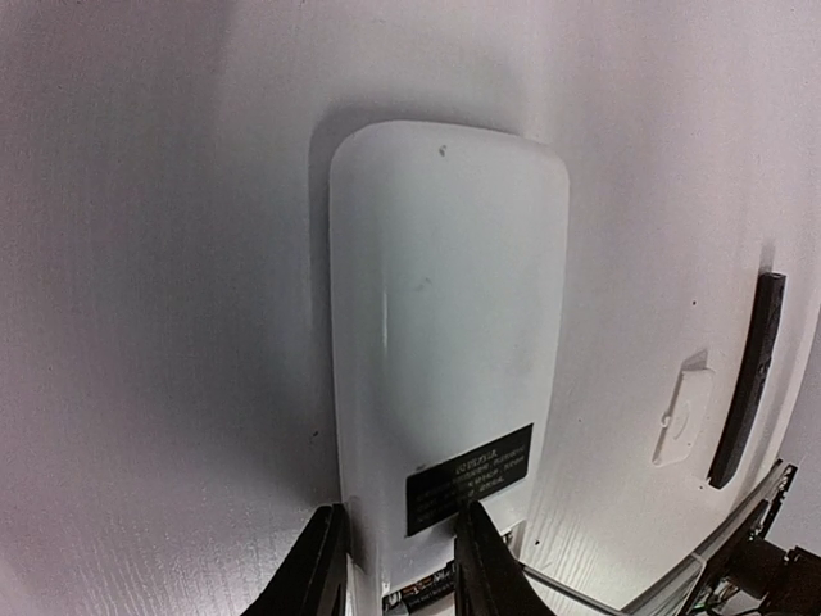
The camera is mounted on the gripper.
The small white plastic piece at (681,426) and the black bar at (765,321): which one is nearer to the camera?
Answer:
small white plastic piece
